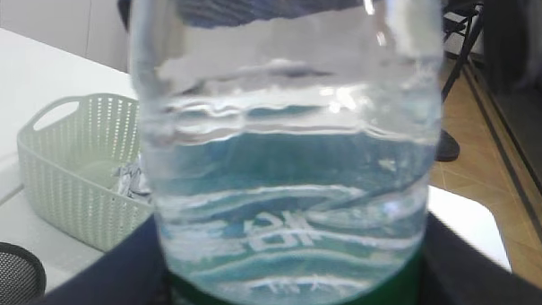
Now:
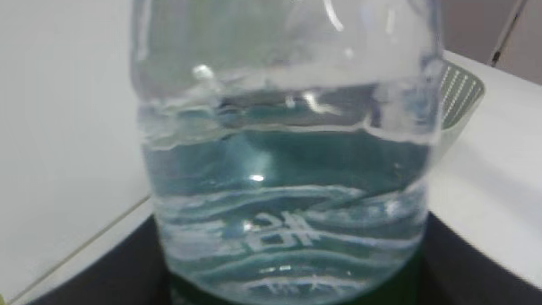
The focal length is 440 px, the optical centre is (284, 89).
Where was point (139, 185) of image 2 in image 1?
out of view
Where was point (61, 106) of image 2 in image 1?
out of view
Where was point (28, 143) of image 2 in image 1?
out of view
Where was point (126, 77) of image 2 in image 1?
out of view
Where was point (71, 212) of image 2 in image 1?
out of view
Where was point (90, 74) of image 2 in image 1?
out of view
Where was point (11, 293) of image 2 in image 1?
out of view
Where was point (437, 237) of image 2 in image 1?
on the gripper
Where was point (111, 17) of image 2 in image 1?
out of view
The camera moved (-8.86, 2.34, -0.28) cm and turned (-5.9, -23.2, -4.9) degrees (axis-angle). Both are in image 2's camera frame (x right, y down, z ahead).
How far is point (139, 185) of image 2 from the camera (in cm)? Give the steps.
In image 1: out of view, so can't triangulate
Estimated depth ≈ 49.2 cm
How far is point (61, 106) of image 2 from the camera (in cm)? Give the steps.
In image 1: out of view, so can't triangulate
Estimated depth ≈ 57.6 cm
